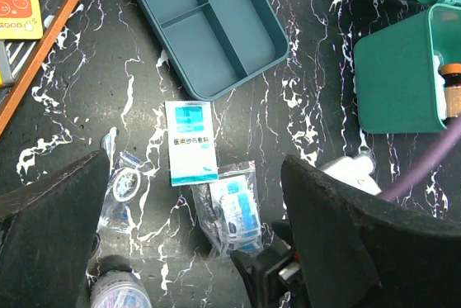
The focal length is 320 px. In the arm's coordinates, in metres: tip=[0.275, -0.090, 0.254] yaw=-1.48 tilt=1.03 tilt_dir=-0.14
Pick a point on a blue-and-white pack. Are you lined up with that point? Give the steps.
Blue-and-white pack: at (189, 119)
Spot straight below the gripper: (124, 159)
Offset right in the image ~ 0.078 m
Offset up in the image ~ 0.048 m
Image right, in the arm's axes = (cos(yaw), sin(yaw)) = (cos(-1.48), sin(-1.48)) = (0.091, -0.996)
Image up, in the arm's axes = (-sin(yaw), cos(yaw)) = (0.996, 0.091)
Move = offset right * image right + offset up * image up = 0.078 * (0.091, -0.996) + 0.048 * (0.996, 0.091) = (0.055, -0.073) m
Target = tip + move = (0.275, -0.090) + (0.055, -0.073) = (0.330, -0.163) m
Distance to move = sqrt(0.055**2 + (-0.073)**2) = 0.091 m
Lined up (within 0.02 m)? 0.091 >= 0.02, so no
